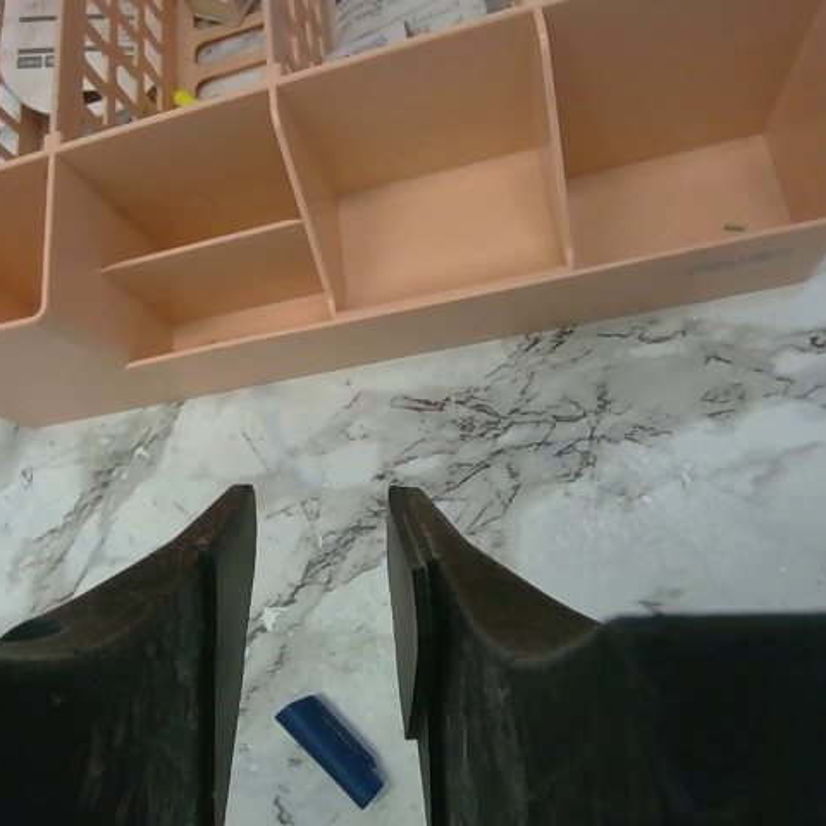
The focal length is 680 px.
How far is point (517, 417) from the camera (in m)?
0.247
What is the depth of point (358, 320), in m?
0.231
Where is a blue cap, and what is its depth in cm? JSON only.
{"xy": [329, 751], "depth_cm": 22.6}
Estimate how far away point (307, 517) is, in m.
0.259
